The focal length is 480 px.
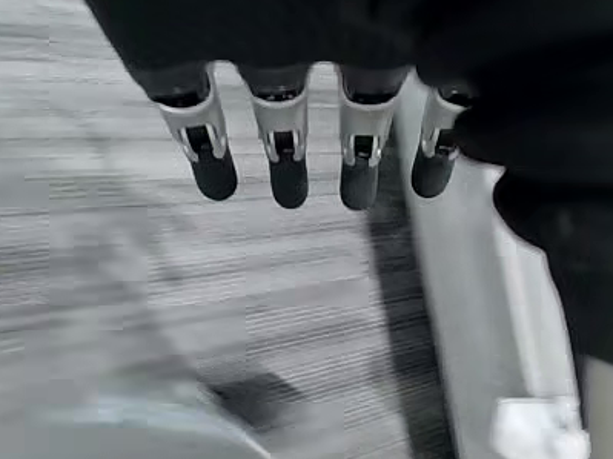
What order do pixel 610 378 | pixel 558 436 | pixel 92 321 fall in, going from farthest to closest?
1. pixel 92 321
2. pixel 558 436
3. pixel 610 378

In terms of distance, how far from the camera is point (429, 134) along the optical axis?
14.3 centimetres

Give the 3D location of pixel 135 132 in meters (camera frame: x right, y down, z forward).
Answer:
(-0.205, -0.113, 0.639)

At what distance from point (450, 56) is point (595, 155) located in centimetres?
2.0

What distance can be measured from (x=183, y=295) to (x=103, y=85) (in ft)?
0.869

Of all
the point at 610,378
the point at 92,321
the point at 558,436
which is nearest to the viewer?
the point at 610,378

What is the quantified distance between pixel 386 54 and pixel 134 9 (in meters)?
0.035

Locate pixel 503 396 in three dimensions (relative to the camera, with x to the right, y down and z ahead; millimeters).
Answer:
(189, 160, 431)

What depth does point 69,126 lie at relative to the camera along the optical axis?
0.614 m

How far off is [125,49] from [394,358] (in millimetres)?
672

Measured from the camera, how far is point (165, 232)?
0.626m

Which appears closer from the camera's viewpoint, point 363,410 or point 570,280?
point 570,280

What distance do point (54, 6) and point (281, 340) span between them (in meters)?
0.473

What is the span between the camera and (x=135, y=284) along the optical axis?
1.971 feet

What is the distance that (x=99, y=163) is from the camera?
0.617 metres

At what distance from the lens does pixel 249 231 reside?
26.16 inches

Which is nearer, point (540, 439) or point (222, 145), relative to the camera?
point (222, 145)

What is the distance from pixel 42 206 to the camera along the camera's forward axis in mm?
586

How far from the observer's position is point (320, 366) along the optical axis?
2.162 ft

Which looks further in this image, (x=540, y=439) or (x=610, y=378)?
(x=540, y=439)

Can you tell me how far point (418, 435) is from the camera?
69.0cm

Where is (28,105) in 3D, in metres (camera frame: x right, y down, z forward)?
(-0.308, -0.133, 0.604)

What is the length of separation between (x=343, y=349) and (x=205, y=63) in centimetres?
62.2
